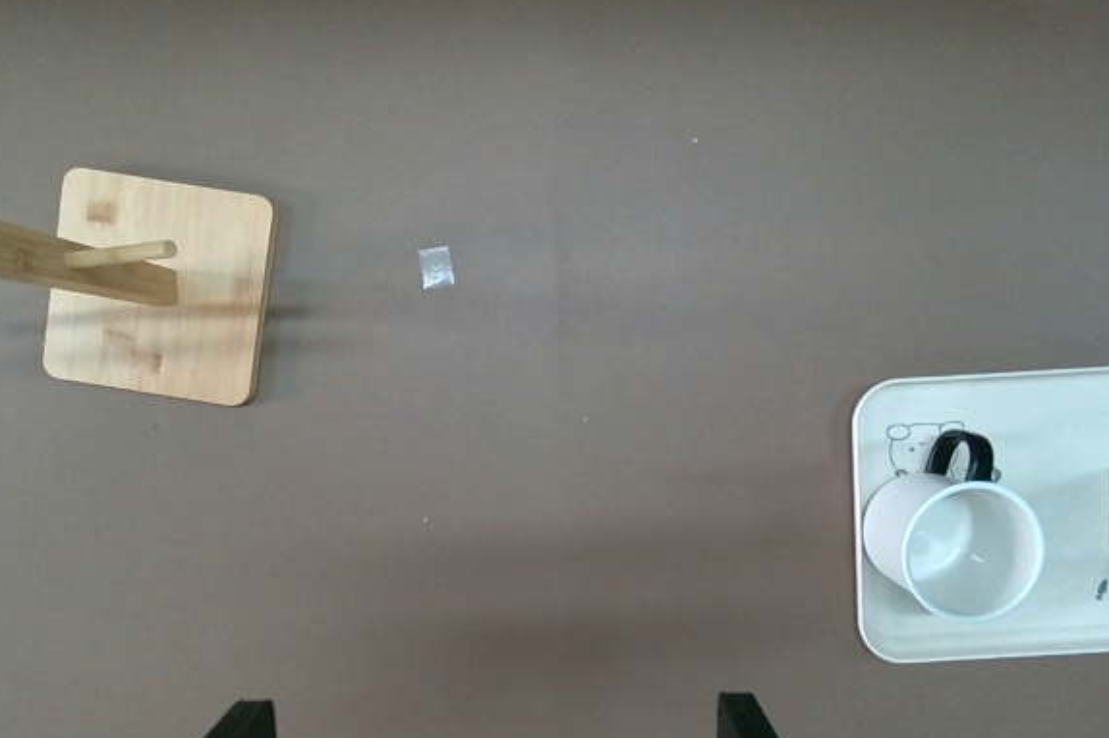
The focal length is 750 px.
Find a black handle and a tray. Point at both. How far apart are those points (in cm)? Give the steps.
Black handle: at (957, 437), depth ≈ 53.8 cm
Tray: at (1059, 427), depth ≈ 56.9 cm
Difference in the image plane ≈ 9.7 cm
Depth difference = 56.9 - 53.8 = 3.1 cm
Total distance = sqrt(difference in the image plane^2 + depth difference^2) = sqrt(9.7^2 + 3.1^2) = 10.2 cm
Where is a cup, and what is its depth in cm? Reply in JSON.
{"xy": [961, 543], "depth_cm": 56.8}
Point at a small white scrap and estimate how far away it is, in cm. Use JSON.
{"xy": [433, 259], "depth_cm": 56.7}
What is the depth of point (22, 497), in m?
0.58
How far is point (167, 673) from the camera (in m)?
0.59
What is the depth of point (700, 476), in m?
0.57
